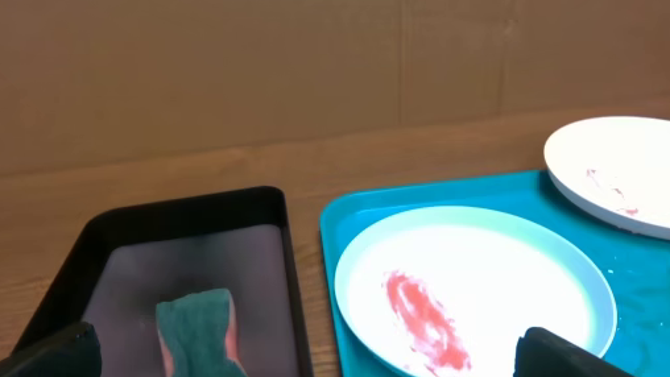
The surface at (x=335, y=107) and the surface at (x=264, y=17) are 14.8 cm apart.
Relative to the camera, the surface at (x=416, y=13) sits at a depth of 54.8 cm.
Between the surface at (x=459, y=194) and the surface at (x=335, y=107), the one that comes first in depth is the surface at (x=459, y=194).
Comparing the surface at (x=669, y=293) and the surface at (x=8, y=278), the smaller distance from the camera belongs to the surface at (x=669, y=293).
Seen from the camera, the surface at (x=264, y=17) lies at a depth of 52.7 cm.
